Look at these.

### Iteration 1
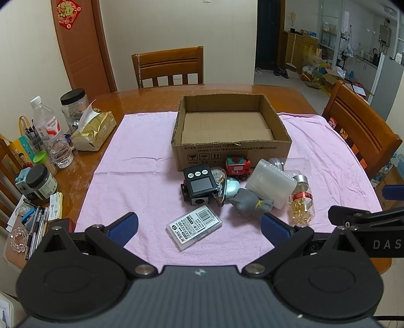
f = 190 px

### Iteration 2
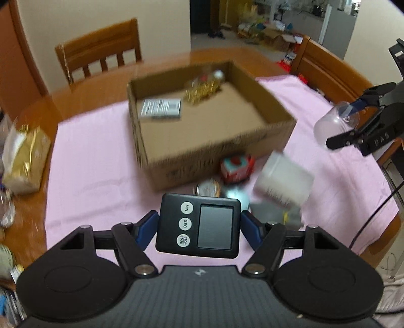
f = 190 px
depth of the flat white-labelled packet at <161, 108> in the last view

about 36.4 centimetres

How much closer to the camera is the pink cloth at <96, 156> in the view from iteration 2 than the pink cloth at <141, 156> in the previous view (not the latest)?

13.5 centimetres

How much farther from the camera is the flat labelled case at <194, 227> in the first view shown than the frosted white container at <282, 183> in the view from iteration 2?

6.6 centimetres

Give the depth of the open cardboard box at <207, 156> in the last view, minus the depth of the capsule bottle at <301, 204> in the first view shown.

-5.1 centimetres

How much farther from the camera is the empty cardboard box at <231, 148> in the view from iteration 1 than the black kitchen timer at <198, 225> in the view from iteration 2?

23.9 centimetres

